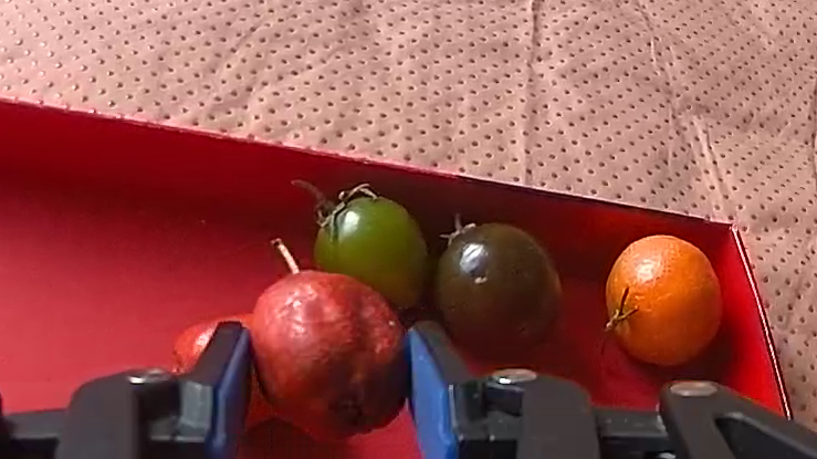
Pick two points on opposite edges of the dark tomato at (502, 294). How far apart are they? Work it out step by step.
Real span ≈ 3.5 cm
Opposite edges: (432, 294), (561, 294)
Apparent span = 561 - 432 = 129 px
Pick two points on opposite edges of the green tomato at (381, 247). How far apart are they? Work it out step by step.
Real span ≈ 3.7 cm
Opposite edges: (315, 212), (431, 274)
Apparent span = √((431 - 315)² + (274 - 212)²) = 132 px
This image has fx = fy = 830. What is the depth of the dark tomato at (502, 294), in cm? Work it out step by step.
Distance = focal length × real span / apparent span = 830 × 3.5 / 129 = 22.5 cm
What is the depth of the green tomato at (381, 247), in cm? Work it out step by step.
Distance = focal length × real span / apparent span = 830 × 3.7 / 132 = 23.3 cm
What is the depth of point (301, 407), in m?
0.142
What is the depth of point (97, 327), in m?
0.216
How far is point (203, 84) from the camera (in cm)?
29.5
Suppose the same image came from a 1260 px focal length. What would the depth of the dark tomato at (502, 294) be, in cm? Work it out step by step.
Distance = focal length × real span / apparent span = 1260 × 3.5 / 129 = 34.2 cm
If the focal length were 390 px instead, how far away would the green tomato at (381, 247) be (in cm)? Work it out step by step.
Distance = focal length × real span / apparent span = 390 × 3.7 / 132 = 10.9 cm
